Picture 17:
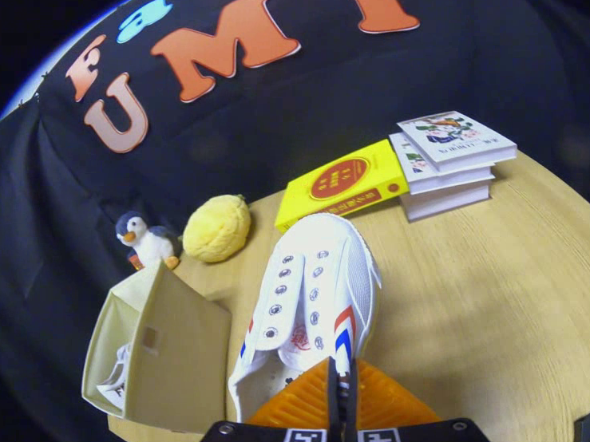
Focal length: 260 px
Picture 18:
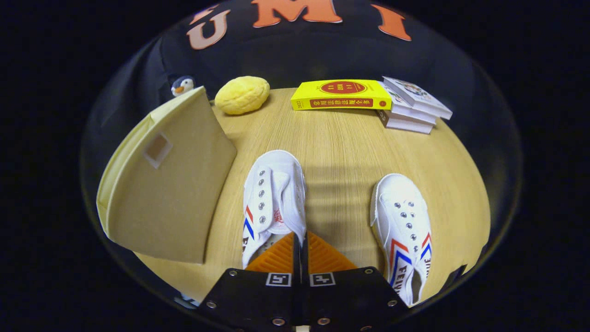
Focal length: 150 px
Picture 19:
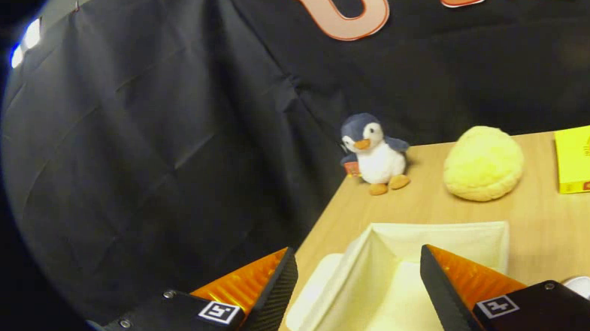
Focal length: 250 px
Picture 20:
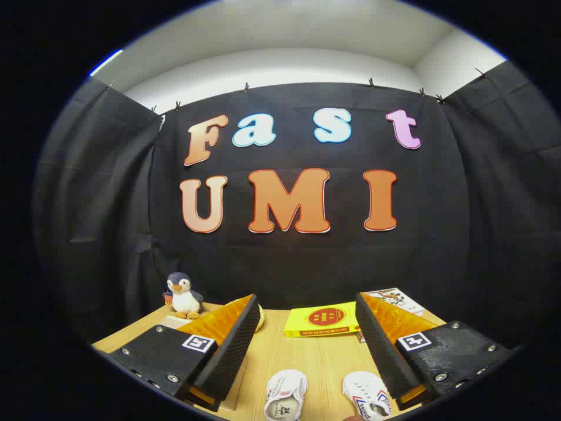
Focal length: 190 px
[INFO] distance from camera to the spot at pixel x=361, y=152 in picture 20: 789 mm
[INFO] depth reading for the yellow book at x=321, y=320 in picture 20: 515 mm
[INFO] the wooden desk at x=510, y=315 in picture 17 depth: 197 mm
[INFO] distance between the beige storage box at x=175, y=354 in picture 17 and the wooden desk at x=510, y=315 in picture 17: 405 mm
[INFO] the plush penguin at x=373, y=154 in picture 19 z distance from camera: 562 mm
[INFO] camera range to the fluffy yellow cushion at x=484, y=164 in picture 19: 327 mm
